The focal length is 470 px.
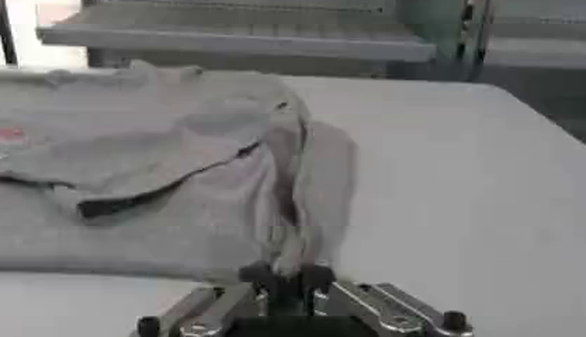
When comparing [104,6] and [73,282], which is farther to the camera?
[104,6]

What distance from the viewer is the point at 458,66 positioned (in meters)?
0.98

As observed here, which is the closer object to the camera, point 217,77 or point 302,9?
point 217,77

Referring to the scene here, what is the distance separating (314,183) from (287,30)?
87.9 centimetres

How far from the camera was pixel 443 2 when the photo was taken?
1.06 metres

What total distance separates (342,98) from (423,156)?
0.15 m

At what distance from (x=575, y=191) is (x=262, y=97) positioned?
11.05 inches

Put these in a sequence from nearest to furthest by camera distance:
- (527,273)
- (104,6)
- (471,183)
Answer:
(527,273), (471,183), (104,6)

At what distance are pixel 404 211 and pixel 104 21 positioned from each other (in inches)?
41.35

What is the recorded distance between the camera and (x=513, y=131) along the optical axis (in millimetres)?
438

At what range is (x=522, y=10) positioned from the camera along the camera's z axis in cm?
138.8

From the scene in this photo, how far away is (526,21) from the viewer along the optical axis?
1.36m

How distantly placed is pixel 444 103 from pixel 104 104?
34.7cm

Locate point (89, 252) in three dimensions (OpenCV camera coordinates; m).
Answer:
(-0.105, 0.043, 0.235)

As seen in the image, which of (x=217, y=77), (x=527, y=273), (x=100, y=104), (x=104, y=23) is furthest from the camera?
(x=104, y=23)

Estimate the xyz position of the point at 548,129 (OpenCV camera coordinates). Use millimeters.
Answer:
(241, -36, 447)

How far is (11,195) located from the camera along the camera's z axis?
0.923 feet

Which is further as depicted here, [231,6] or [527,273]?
[231,6]

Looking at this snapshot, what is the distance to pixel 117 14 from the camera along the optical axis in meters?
1.19

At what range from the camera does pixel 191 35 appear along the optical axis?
1.04 metres

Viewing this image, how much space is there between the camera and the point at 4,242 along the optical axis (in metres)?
0.24

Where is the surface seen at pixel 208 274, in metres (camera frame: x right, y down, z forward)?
(-0.041, 0.051, 0.224)

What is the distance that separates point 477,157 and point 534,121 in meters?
0.13
